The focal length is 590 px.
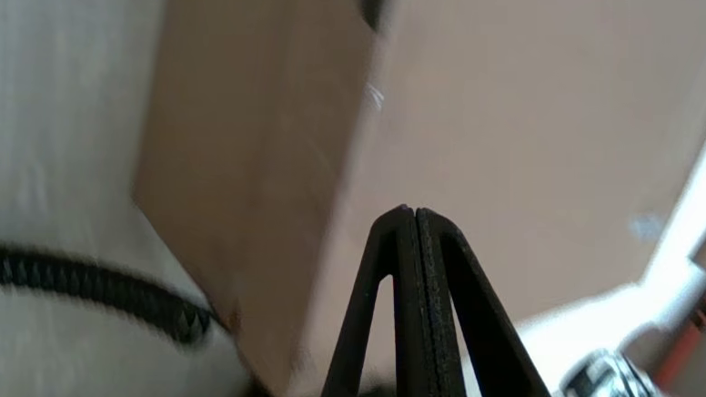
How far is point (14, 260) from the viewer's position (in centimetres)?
27.4

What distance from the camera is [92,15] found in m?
0.287

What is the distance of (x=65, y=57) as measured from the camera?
28.7cm

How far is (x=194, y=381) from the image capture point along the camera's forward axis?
1.468 feet

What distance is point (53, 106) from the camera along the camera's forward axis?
29.3cm

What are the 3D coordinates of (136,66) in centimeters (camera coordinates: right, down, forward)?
(-11.0, -6.7, 31.0)

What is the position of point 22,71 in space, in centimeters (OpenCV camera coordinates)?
(-15.1, -5.7, 27.8)

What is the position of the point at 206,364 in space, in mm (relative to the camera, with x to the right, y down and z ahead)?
(-112, 127, 445)

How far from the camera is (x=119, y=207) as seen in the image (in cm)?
34.1

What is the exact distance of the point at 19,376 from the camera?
35.4 cm

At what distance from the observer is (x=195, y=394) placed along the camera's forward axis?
0.454 meters

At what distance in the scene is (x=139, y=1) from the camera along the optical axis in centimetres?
29.7
